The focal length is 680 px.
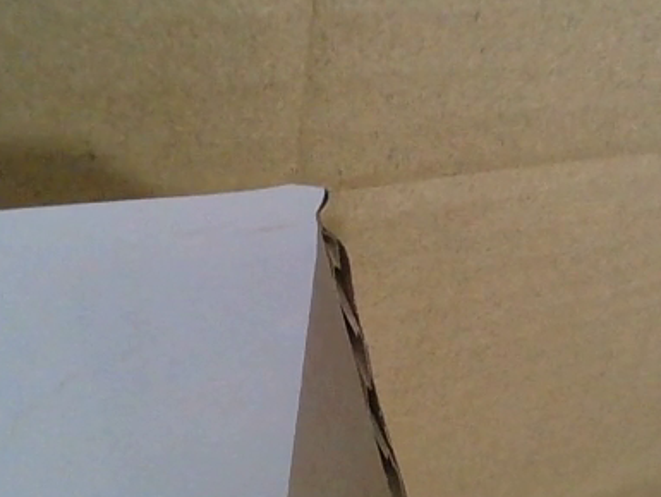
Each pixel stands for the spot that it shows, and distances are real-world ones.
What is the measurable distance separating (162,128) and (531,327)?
90 mm

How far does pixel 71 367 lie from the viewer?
0.31 metres

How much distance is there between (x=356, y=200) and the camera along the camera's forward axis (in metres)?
0.10

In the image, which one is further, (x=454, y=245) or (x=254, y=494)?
(x=254, y=494)

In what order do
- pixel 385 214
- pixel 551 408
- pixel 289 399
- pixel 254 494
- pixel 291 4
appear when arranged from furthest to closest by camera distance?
pixel 289 399, pixel 254 494, pixel 551 408, pixel 385 214, pixel 291 4

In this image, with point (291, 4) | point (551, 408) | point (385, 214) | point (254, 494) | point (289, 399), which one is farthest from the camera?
point (289, 399)

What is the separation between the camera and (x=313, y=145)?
0.09 meters

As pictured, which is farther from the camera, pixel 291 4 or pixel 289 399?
pixel 289 399

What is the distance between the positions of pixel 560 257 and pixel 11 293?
0.29 meters

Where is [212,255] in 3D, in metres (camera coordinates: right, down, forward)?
(-0.064, 0.004, 0.378)

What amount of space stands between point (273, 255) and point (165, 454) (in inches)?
5.31

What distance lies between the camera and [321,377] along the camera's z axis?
0.10 m

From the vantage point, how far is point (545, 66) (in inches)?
3.71

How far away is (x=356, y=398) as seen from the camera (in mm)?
85

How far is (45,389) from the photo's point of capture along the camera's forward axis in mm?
303

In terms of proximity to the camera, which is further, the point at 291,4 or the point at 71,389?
the point at 71,389

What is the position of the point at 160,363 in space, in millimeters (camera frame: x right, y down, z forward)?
(-79, 54, 320)

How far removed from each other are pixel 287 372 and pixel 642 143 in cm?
23.7

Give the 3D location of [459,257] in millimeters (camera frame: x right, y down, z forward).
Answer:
(22, 2, 115)

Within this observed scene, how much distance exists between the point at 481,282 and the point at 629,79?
4.2 cm

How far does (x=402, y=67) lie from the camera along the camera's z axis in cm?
8.5

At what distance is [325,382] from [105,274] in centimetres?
28.6

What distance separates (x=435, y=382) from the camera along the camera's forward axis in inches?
5.40
